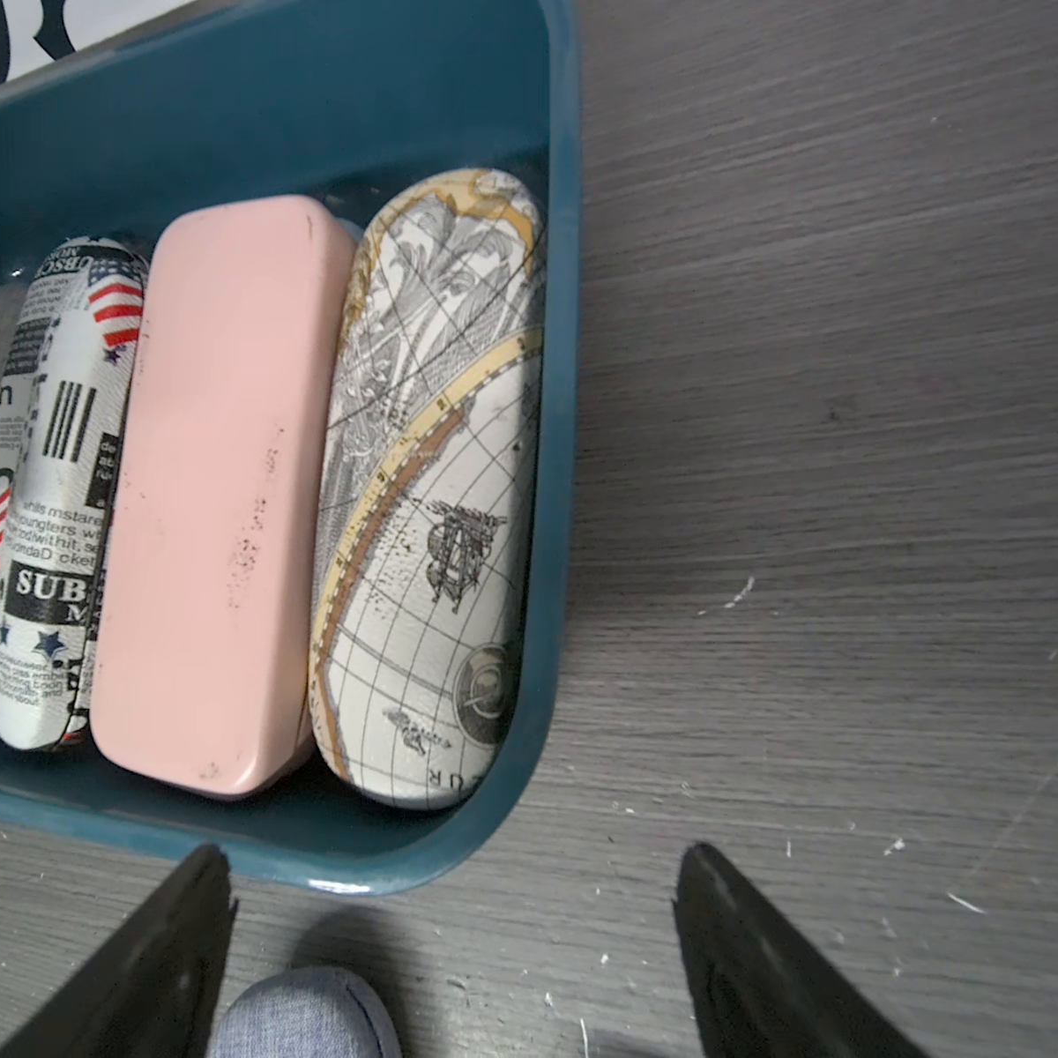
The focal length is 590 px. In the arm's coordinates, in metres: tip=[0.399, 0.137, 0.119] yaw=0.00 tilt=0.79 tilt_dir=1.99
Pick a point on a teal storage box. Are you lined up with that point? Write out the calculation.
Teal storage box: at (473, 825)
Where the gripper would land if it went straight down: (589, 782)
Offset right in the picture ≈ -0.011 m
Offset up in the picture ≈ 0.000 m
Picture right, in the arm's axes = (cos(yaw), sin(yaw)) = (cos(0.00), sin(0.00)) = (1.000, 0.000)
Picture up, in the arm's axes = (-sin(yaw), cos(yaw)) = (0.000, 1.000)
Move = offset right * picture right + offset up * picture up = -0.011 * (1.000, 0.000) + 0.000 * (0.000, 1.000) = (-0.011, 0.000) m
Target = tip + move = (0.399, 0.137) + (-0.011, 0.000) = (0.388, 0.137) m
Distance to move = sqrt((-0.011)^2 + 0.000^2) = 0.011 m
Lined up (within 0.02 m)? 0.011 < 0.02, so yes
